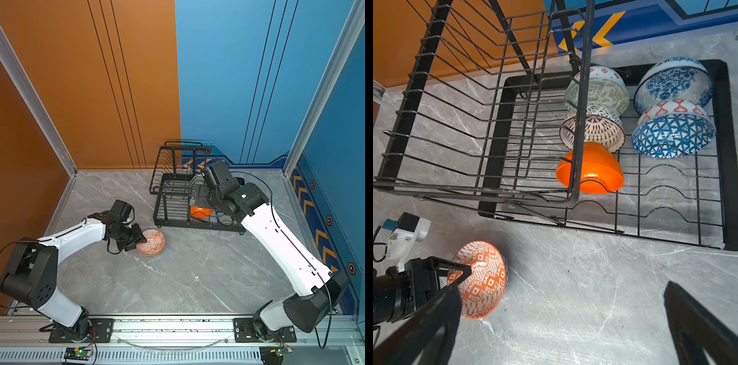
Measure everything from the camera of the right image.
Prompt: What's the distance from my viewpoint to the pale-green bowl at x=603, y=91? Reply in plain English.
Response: Seen from the camera, the pale-green bowl at x=603, y=91 lies at a depth of 33.2cm.

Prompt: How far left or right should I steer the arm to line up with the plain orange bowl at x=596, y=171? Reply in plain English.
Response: Centering the tool tip on the plain orange bowl at x=596, y=171 calls for a sideways translation of 5.4cm to the right.

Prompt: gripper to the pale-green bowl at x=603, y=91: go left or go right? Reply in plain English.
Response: The side of the gripper that the pale-green bowl at x=603, y=91 is on is the right.

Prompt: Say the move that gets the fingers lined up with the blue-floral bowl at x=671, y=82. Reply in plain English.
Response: Relative to where the gripper currently aims, the blue-floral bowl at x=671, y=82 lies 17.9cm to the right and 6.7cm up.

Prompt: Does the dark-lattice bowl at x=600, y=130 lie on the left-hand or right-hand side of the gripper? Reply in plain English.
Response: To reach the dark-lattice bowl at x=600, y=130, the hand has to go right.

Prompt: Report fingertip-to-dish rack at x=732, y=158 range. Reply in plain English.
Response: The distance separating the dish rack at x=732, y=158 from the fingertips is 32.8cm.

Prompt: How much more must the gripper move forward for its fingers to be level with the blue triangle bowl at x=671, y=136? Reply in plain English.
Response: For the fingertips to be even with the blue triangle bowl at x=671, y=136, the arm must advance 24.7cm.

